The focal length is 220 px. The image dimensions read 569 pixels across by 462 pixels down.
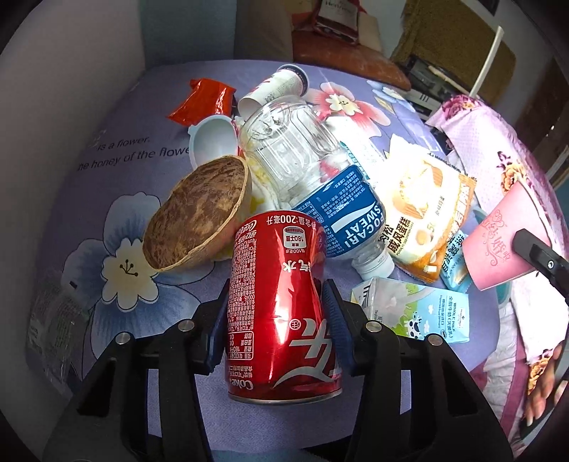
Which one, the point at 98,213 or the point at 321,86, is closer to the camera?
the point at 98,213

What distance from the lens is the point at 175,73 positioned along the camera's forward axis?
1.030ft

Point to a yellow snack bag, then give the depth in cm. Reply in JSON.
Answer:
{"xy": [427, 210], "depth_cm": 17.0}

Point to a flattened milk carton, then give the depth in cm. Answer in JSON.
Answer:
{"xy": [413, 313], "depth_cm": 13.3}

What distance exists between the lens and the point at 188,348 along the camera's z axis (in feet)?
0.220

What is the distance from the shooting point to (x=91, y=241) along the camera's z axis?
15.7 centimetres

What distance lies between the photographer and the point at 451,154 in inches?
22.50

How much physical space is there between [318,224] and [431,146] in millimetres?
341

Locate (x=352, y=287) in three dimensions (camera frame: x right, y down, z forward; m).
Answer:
(0.063, 0.048, 0.174)

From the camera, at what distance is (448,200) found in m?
0.160

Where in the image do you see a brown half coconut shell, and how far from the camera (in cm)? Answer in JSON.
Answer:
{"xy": [199, 217], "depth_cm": 17.9}

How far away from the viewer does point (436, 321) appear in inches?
5.18

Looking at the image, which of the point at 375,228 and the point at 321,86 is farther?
the point at 321,86

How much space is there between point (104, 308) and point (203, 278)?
99 mm

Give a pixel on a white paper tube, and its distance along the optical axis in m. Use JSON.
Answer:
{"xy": [277, 89], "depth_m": 0.232}

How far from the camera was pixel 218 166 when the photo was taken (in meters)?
0.169

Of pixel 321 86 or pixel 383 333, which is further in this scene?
pixel 321 86

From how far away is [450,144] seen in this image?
56.4 centimetres

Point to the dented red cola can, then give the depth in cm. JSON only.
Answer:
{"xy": [281, 306], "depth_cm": 8.6}

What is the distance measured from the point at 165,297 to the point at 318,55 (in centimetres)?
102.5

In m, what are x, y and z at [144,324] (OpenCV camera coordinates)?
(-0.106, 0.073, 0.137)

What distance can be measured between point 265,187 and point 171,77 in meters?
0.355

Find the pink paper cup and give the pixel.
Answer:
(501, 245)
